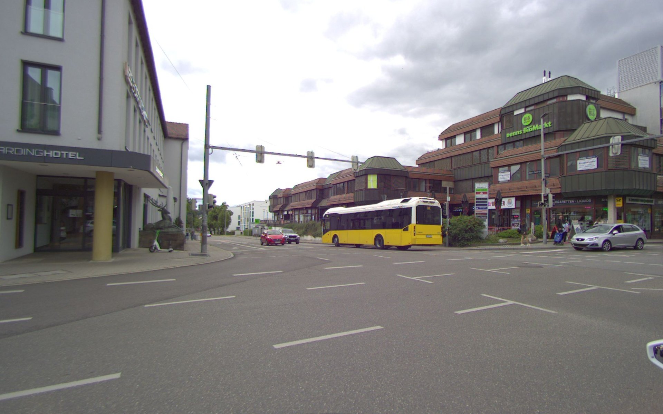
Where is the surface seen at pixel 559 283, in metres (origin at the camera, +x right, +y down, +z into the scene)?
(5.14, 1.61, 7.73)

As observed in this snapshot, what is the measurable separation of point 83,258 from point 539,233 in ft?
91.0

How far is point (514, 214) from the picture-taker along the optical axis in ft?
109

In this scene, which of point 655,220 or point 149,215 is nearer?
point 149,215

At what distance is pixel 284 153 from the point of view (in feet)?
67.2

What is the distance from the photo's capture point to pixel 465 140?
154 ft

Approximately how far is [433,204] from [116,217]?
17202 millimetres

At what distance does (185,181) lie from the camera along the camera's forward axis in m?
39.0

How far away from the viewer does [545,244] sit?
20.8 meters

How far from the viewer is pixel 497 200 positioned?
93.8 feet

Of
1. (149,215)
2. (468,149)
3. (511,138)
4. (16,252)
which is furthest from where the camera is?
(468,149)

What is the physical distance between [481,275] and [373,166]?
112 ft

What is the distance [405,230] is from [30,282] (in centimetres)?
1761

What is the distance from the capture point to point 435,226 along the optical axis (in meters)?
21.6

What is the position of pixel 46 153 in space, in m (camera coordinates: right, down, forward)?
(-9.11, -1.70, 10.79)

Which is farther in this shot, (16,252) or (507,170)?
(507,170)

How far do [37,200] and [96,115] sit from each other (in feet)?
17.0

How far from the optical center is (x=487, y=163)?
119 feet

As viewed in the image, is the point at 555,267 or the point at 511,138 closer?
the point at 555,267

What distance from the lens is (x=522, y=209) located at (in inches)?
1292

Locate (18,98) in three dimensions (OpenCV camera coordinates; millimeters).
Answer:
(-10768, -3651, 11617)

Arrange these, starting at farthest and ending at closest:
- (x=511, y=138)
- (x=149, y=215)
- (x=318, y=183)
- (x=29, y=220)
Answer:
(x=318, y=183) > (x=511, y=138) > (x=149, y=215) > (x=29, y=220)

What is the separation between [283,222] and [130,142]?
49058 mm
